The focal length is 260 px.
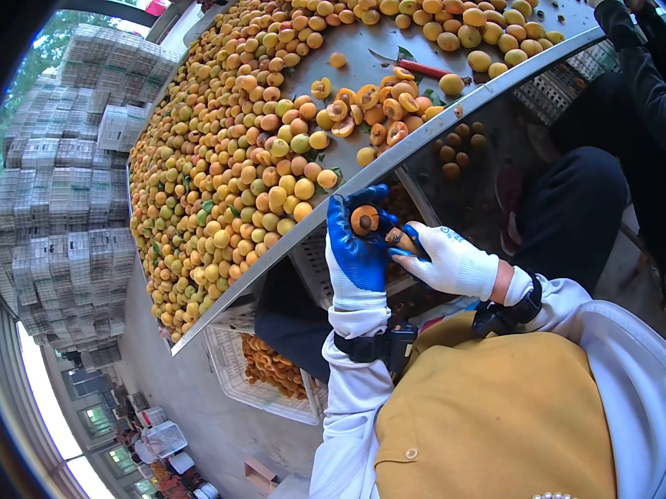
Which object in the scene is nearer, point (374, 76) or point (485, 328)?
point (485, 328)

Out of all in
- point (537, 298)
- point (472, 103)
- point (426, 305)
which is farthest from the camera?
point (426, 305)

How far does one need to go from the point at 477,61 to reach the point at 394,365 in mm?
497

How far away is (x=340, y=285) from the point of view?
30.8cm

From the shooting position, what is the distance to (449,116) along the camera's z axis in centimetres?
30.4

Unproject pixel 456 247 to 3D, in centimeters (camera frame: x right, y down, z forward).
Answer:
(14.1, -0.3, 27.0)

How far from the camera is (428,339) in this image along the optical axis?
36.7 centimetres

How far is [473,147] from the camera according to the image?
641 millimetres

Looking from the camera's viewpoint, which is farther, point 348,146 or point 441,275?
point 348,146

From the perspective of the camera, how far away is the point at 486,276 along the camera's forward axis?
0.25 m

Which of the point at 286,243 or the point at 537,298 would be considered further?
the point at 286,243

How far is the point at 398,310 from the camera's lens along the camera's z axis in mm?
845

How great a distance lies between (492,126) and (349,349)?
0.77 m

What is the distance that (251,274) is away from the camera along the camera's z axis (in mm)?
511

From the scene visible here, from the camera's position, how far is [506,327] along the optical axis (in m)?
0.26

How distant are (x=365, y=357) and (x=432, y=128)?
13.05 inches

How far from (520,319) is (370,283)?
20.1 centimetres

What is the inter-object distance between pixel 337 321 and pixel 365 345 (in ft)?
0.15

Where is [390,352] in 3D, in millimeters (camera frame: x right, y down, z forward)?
(74, 137, 312)

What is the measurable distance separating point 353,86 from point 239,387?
1.21 m

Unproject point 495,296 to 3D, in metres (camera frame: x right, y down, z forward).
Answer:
(0.189, 0.056, 0.252)

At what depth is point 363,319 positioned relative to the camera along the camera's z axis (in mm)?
301

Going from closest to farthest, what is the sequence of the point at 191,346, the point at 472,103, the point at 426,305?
1. the point at 472,103
2. the point at 426,305
3. the point at 191,346
